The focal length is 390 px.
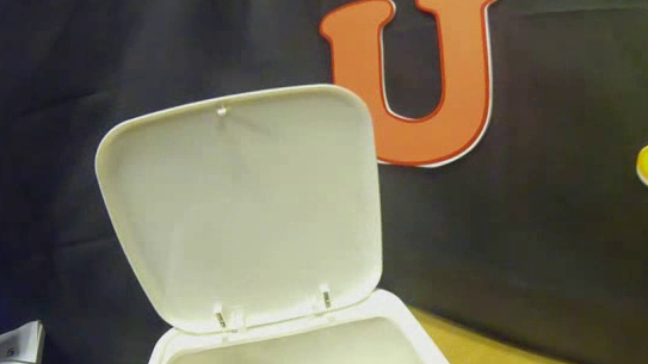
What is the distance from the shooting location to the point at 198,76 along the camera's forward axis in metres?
0.681

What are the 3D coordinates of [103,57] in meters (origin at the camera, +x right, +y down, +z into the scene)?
(-0.524, -0.352, 0.748)

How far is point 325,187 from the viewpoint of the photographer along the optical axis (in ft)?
0.890

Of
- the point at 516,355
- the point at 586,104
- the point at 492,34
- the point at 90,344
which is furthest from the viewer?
the point at 90,344

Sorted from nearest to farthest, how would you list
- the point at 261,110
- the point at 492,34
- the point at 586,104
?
1. the point at 261,110
2. the point at 586,104
3. the point at 492,34

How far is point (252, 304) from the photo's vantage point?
11.33 inches

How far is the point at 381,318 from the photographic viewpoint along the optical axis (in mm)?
283

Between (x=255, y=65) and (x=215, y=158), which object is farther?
(x=255, y=65)

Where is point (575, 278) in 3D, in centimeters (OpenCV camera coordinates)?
(30.3, 12.3, 37.4)

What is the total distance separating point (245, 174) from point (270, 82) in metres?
0.525

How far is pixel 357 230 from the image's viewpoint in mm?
287

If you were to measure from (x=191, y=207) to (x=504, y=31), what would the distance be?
0.406 m

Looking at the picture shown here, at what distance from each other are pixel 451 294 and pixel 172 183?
17.90 inches

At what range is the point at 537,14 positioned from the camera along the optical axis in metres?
0.344

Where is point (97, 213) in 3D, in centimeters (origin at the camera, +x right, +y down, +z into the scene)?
(-58.7, 6.3, 85.8)

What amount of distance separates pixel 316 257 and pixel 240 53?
23.70 inches

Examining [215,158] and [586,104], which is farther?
[586,104]

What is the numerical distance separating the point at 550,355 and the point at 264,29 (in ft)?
2.738

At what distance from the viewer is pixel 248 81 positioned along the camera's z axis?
74.2cm

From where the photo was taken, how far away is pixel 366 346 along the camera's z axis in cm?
29.7

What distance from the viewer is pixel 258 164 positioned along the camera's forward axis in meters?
0.255

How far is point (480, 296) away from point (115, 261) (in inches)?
34.22
